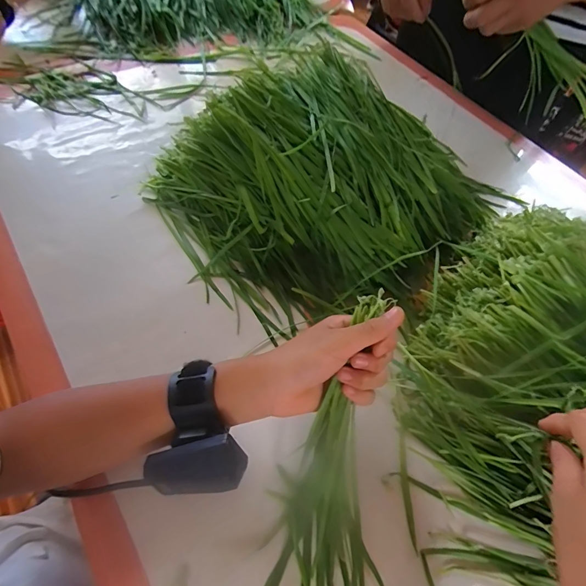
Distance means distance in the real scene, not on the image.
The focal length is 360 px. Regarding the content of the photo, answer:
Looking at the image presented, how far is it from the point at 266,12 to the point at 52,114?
1.563ft

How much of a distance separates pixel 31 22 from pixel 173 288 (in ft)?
1.951

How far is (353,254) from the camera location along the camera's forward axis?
1.314 ft

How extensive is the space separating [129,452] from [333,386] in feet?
0.550

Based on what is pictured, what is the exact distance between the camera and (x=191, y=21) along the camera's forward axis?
677 mm

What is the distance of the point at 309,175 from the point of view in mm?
392

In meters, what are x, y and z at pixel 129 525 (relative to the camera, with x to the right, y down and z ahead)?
(-0.128, 0.183, 0.280)

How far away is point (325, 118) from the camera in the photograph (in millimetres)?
436

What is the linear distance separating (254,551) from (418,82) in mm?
784

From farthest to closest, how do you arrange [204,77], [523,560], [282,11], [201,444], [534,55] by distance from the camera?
[282,11] → [204,77] → [534,55] → [523,560] → [201,444]

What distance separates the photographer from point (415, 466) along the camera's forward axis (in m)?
0.318

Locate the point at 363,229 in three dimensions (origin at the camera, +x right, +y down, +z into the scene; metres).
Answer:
(0.079, -0.071, 0.398)

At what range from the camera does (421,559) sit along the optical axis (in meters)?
0.289

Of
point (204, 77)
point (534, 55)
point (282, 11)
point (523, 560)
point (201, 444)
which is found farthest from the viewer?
point (282, 11)

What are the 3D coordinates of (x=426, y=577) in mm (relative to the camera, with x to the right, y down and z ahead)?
(107, 227, 284)

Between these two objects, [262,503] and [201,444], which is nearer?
[201,444]

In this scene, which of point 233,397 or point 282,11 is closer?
point 233,397

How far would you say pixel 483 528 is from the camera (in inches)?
11.85

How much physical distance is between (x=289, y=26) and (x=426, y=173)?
529 millimetres

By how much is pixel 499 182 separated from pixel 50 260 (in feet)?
2.126

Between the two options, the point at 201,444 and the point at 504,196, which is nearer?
the point at 201,444

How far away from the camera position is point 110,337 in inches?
14.28

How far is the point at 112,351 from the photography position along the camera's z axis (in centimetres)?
35.7
